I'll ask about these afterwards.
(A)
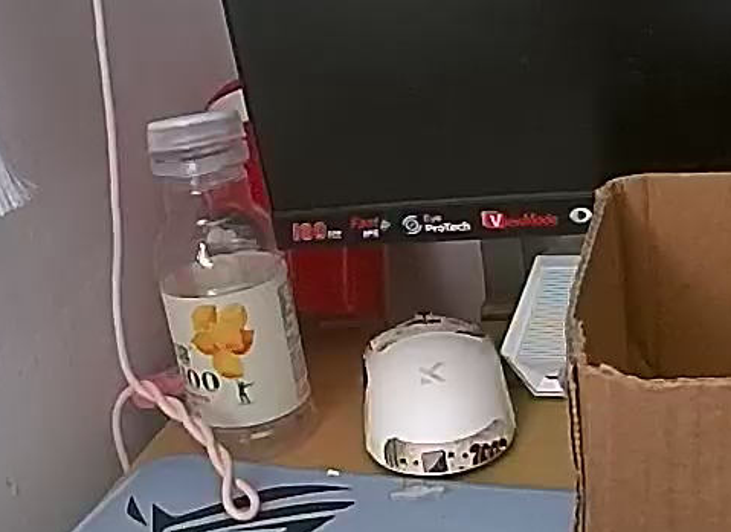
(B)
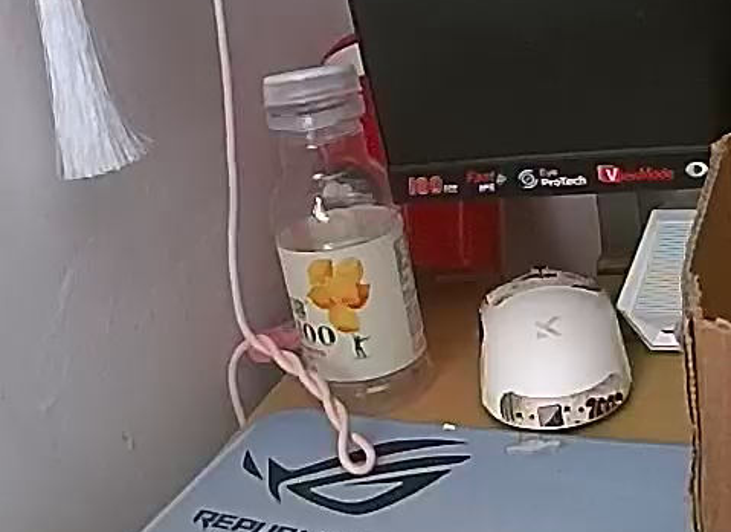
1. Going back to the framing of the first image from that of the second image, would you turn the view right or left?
Right
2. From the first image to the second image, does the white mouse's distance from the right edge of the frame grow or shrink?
Shrink
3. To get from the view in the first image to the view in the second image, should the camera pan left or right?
Left
